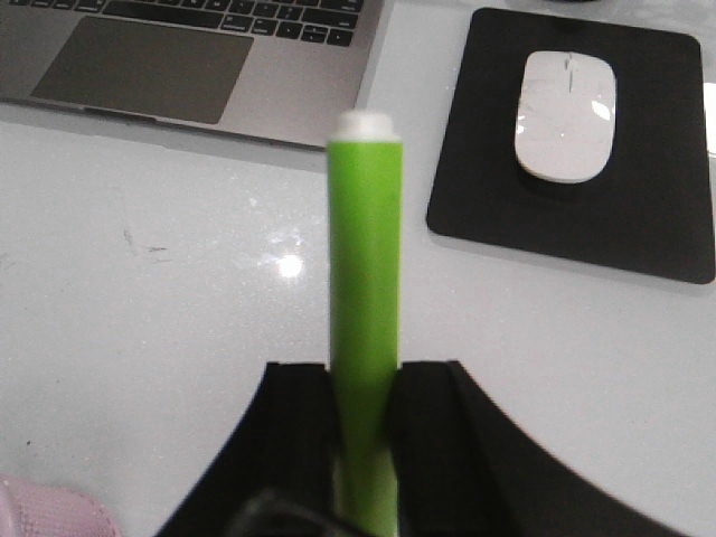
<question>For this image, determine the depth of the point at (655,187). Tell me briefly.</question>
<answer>Around 33.7 centimeters.</answer>
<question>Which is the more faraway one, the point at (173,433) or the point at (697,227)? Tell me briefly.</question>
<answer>Looks like the point at (697,227).</answer>
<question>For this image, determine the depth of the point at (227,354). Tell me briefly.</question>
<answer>Roughly 29.5 centimeters.</answer>
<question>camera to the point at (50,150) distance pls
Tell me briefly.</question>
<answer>Depth: 36.9 centimeters.</answer>
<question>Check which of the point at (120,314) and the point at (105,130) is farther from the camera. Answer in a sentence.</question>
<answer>The point at (105,130) is more distant.</answer>
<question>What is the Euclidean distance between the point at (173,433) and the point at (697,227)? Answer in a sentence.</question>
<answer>It's about 31.1 centimeters.</answer>
